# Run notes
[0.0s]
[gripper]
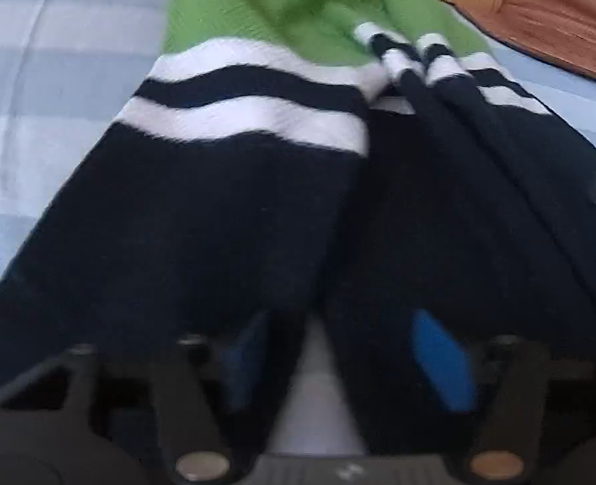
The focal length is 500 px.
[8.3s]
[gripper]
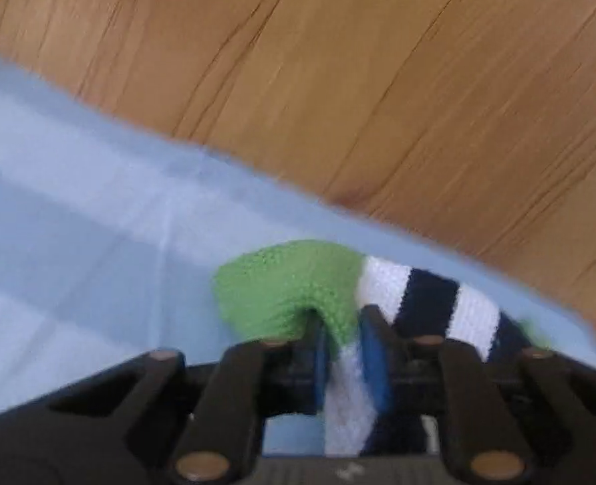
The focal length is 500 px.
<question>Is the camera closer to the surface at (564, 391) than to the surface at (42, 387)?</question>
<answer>Yes</answer>
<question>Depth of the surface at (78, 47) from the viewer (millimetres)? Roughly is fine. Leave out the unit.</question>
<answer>257</answer>
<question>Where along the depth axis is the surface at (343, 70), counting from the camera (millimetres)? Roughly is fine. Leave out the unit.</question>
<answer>280</answer>
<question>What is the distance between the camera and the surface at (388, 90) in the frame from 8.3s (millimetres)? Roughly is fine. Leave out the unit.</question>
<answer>288</answer>
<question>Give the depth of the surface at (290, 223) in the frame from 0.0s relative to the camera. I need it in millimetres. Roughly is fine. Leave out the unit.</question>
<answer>168</answer>
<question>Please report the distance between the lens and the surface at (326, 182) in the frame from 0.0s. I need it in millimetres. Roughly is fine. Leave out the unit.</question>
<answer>180</answer>
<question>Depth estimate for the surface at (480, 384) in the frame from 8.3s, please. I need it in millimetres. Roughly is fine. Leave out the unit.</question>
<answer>82</answer>
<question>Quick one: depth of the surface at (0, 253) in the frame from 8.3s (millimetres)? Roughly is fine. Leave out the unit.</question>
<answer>160</answer>
